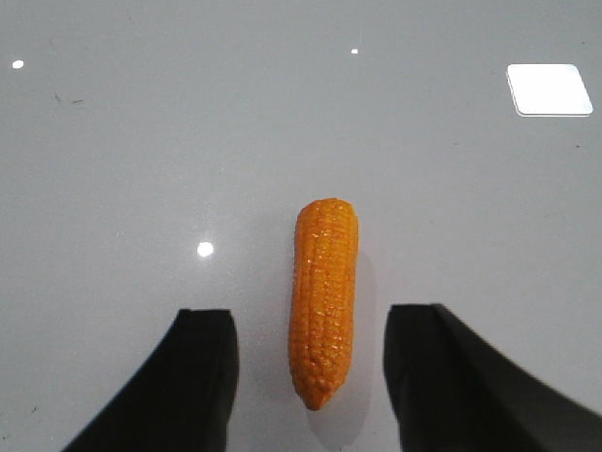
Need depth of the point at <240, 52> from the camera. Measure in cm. 48.6 cm
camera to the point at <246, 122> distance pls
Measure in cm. 43.0 cm
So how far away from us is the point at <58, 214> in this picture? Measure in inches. 15.0 in
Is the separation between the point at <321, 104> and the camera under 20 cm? No
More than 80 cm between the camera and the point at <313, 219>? No
